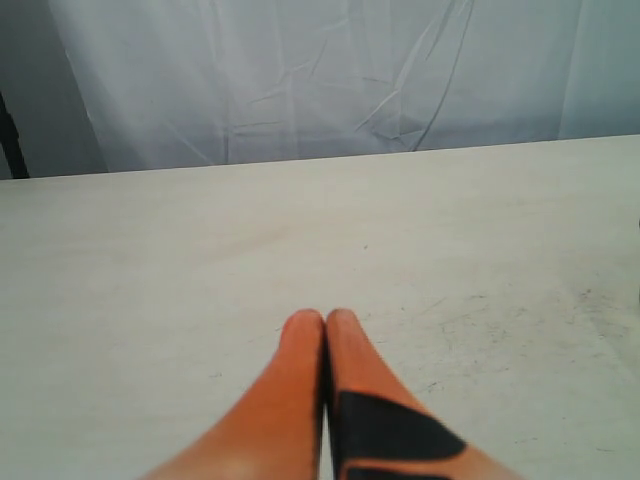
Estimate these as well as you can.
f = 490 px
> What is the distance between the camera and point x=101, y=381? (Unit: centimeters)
Approx. 35.9 cm
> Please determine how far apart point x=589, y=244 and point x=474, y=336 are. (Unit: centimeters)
Approx. 17.9 cm
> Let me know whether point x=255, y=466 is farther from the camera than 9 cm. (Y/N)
N
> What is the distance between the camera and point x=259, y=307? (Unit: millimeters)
Approx. 418 mm
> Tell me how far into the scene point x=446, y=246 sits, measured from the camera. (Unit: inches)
Approx. 18.8 in
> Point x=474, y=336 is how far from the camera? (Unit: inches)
Approx. 14.7 in
